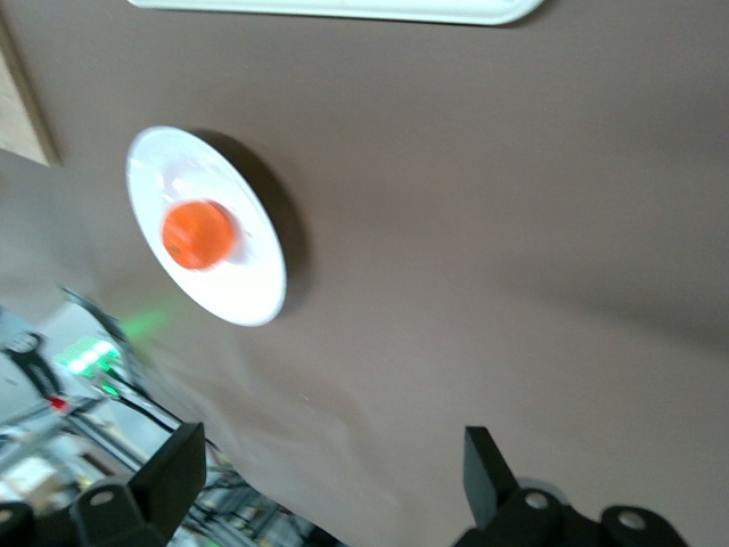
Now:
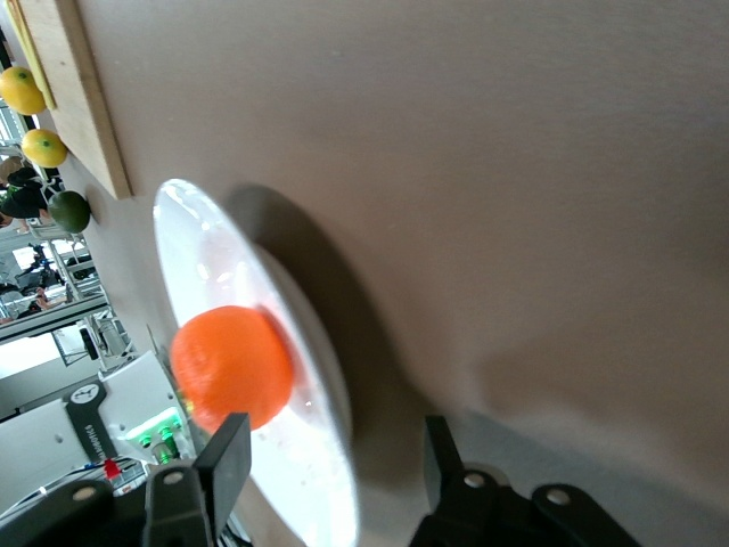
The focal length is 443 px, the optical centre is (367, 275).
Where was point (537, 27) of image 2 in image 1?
[310, 62]
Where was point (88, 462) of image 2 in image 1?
[39, 397]
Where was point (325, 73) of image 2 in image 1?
[237, 73]
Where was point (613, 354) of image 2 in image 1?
[349, 158]
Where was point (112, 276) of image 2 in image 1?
[3, 251]
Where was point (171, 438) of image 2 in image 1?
[111, 369]
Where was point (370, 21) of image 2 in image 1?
[256, 55]
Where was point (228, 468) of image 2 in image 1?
on the gripper
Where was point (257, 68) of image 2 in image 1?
[197, 70]
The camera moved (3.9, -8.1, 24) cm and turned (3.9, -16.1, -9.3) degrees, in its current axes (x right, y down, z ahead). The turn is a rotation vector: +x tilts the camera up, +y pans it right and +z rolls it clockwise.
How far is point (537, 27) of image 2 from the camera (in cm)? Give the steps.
Same point in image 1: (310, 62)
Lens distortion: small
With the camera's turn undone = (310, 62) rotated by (-3.9, 16.1, 9.3) degrees = (467, 99)
Shift in y = 99 - 27 = 72 px
Pixels from centre = 99 - 275 = -176 px
Depth = (focal length * move down - pixels from centre * move ahead) / shift = (443 * (-8.1) - (-176) * 24) / 72 = (-3588.3 - (-4224)) / 72 = 635.7 / 72 = 8.8 cm
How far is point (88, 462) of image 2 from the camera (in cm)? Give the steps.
Same point in image 1: (39, 397)
Lens distortion: small
With the camera's turn undone = (39, 397) rotated by (-3.9, 16.1, 9.3) degrees = (184, 371)
Shift in x = 184 - 88 = 96 px
Pixels from centre = 184 - 367 = -183 px
Depth = (focal length * move right - pixels from centre * move ahead) / shift = (443 * 3.9 - (-183) * 24) / 96 = (1727.7 - (-4392)) / 96 = 6119.7 / 96 = 63.7 cm
